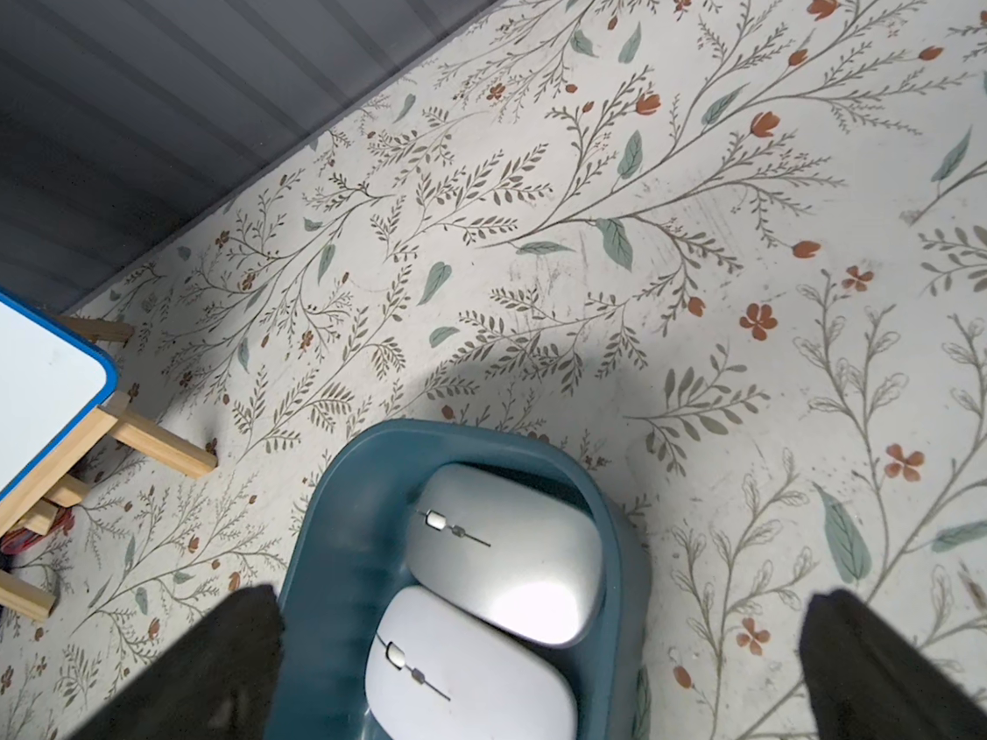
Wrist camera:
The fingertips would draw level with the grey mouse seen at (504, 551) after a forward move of 0.128 m.
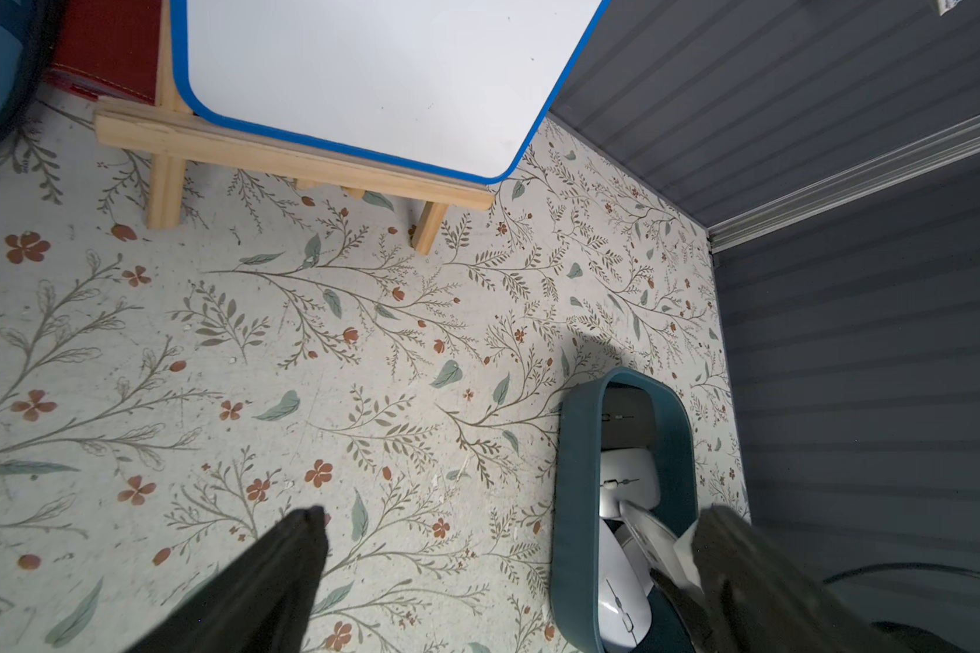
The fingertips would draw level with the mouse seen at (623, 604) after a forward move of 0.134 m.
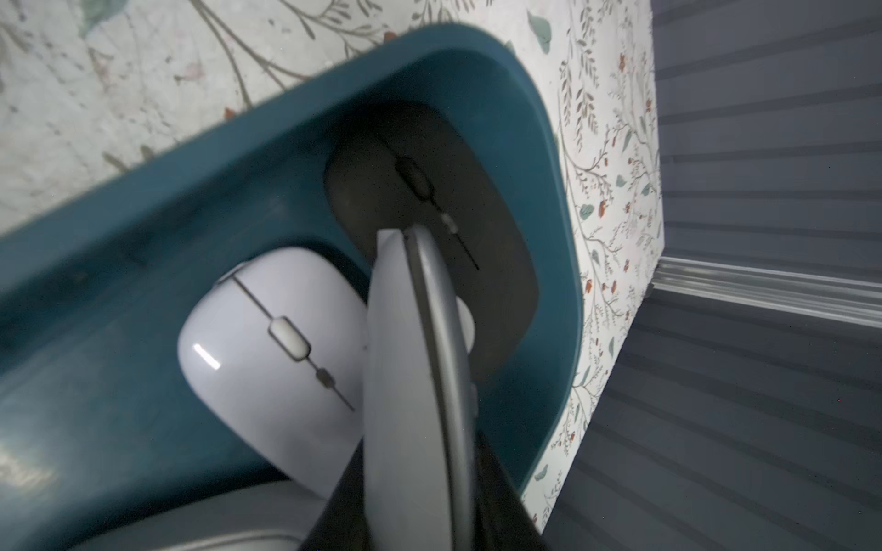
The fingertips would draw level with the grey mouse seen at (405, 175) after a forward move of 0.036 m.
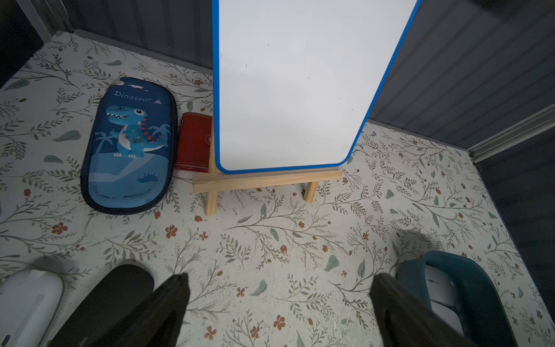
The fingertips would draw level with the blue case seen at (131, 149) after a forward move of 0.202 m.
